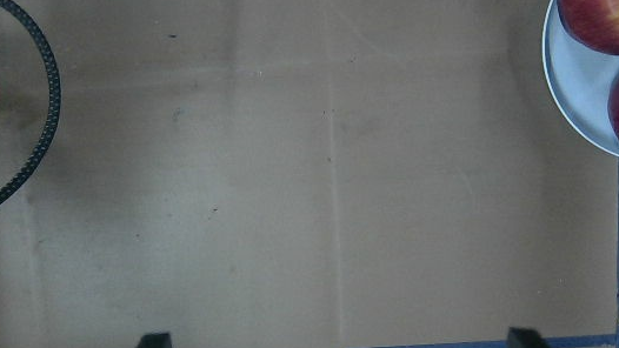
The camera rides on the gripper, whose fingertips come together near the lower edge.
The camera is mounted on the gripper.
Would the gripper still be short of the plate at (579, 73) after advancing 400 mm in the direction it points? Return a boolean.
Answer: False
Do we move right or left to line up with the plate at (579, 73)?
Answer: Right.
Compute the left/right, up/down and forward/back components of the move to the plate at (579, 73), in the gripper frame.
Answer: 204 mm to the right, 85 mm up, 269 mm forward.
